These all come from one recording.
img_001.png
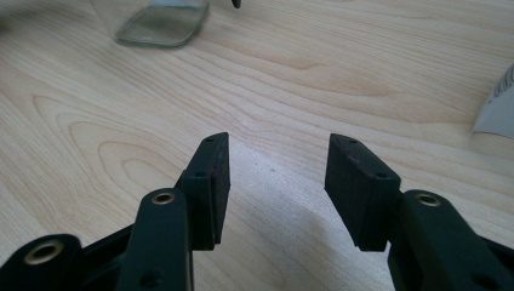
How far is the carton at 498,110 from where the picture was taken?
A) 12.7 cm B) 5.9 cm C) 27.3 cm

A

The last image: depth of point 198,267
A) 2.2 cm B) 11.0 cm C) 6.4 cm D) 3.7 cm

B

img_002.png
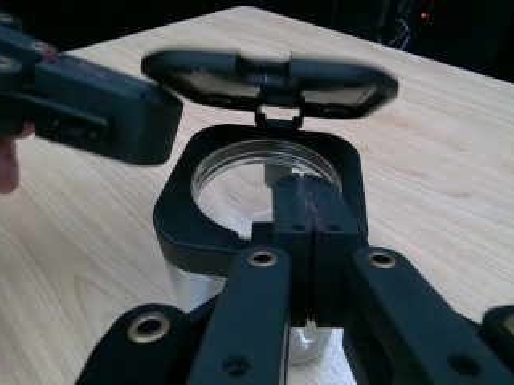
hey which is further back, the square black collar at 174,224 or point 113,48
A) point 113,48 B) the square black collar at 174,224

A

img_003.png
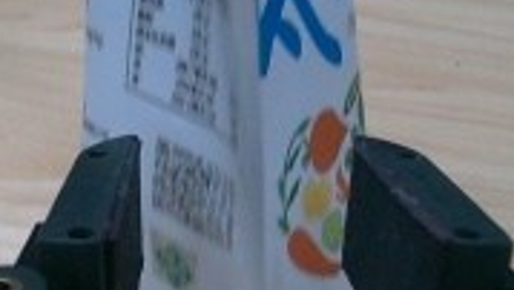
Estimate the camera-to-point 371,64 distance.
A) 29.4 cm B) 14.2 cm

A

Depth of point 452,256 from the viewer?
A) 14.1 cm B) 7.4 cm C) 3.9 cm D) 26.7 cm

B

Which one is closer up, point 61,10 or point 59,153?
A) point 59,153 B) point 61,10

A

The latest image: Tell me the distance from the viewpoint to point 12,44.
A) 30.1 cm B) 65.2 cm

A

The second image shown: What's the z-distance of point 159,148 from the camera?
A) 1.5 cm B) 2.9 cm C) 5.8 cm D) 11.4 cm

D

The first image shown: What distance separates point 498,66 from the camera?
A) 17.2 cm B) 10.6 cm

A

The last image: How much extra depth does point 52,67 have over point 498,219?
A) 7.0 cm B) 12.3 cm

A

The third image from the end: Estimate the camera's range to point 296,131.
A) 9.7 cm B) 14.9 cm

B

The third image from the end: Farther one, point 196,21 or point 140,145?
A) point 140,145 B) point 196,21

B

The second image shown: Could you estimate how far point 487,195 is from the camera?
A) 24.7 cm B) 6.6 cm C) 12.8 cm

A

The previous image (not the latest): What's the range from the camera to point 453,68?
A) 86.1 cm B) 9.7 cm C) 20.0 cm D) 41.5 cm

D

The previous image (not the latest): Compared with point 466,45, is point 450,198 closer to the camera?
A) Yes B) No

A

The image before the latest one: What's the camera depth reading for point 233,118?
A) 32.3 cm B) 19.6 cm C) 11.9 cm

A

